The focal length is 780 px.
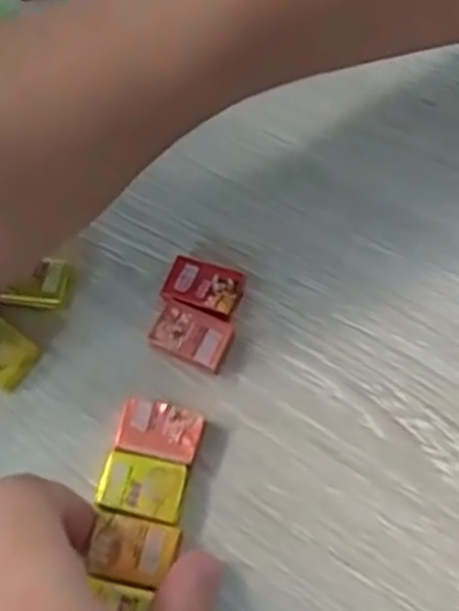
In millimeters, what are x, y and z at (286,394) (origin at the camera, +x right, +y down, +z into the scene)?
(19, 28, 266)

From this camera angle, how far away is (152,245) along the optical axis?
0.964ft

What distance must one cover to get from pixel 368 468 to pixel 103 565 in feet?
0.276

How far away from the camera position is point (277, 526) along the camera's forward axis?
0.818 feet

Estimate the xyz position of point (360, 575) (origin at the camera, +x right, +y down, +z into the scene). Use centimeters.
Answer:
(3.8, 7.6, 24.2)

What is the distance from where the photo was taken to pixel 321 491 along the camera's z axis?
253 millimetres

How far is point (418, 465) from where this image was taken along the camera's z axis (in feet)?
0.832

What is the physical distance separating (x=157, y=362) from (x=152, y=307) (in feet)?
0.069

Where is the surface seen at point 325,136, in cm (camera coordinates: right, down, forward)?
(3.9, -6.8, 31.0)

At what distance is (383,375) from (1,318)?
132 millimetres

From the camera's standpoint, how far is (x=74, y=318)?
284 mm

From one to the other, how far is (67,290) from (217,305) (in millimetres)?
57

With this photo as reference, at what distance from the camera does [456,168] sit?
0.299 metres

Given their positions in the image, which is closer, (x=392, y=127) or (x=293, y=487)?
(x=293, y=487)

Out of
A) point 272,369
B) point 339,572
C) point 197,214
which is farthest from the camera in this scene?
point 197,214

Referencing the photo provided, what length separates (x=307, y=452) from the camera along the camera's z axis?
0.258 meters

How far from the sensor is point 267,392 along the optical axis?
0.875 ft

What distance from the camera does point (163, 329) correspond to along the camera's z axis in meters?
0.270

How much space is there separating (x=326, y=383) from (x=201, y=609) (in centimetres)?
8.1

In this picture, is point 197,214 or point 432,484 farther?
point 197,214

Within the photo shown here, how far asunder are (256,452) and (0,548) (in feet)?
0.287

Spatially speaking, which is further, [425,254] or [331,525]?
[425,254]

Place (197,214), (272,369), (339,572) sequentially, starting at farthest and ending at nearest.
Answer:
(197,214)
(272,369)
(339,572)
